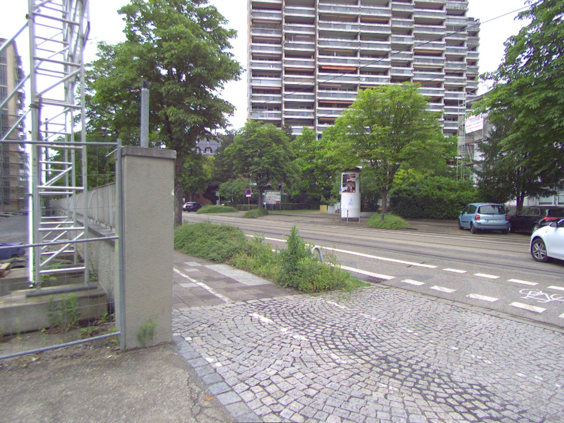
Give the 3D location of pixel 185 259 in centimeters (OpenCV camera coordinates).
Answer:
(-257, 122, 913)

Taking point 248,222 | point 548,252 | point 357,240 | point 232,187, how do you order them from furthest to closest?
point 232,187, point 248,222, point 357,240, point 548,252

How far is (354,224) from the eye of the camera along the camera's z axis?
24.0 meters

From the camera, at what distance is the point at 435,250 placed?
1129 centimetres

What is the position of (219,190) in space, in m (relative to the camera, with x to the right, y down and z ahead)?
(-10.68, -3.43, 58.43)

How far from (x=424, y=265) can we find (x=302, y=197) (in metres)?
48.7

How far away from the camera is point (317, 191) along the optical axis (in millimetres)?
51297

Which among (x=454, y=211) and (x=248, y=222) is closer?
(x=248, y=222)

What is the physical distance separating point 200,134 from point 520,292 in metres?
12.2

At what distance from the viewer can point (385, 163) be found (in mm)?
25871

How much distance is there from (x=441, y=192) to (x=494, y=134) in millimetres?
5570

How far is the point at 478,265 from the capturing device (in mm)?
8806

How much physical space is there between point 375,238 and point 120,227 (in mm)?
12488

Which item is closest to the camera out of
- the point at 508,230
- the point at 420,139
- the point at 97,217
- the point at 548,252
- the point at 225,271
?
the point at 97,217

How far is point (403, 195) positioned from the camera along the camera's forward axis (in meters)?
29.8

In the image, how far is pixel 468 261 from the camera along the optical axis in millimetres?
9446

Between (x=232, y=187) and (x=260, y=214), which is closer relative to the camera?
(x=260, y=214)

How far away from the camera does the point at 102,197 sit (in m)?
5.97

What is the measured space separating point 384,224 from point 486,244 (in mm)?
10035

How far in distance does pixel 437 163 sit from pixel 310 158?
62.1 ft

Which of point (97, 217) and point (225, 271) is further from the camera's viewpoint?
point (225, 271)

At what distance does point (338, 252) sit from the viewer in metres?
11.3

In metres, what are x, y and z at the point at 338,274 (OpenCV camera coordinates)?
(1.17, 1.26, 7.23)
